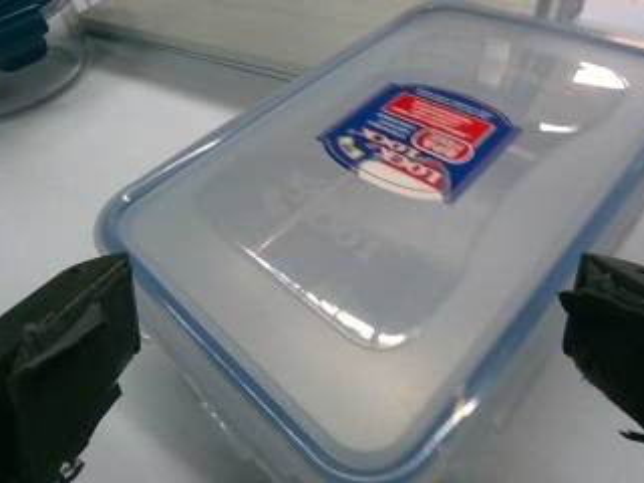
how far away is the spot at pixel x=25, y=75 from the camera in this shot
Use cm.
35.2 cm, roughly.
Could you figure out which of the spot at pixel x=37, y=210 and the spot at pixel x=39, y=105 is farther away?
The spot at pixel x=39, y=105 lies farther out.
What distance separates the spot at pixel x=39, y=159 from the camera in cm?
That's 27.8 cm.
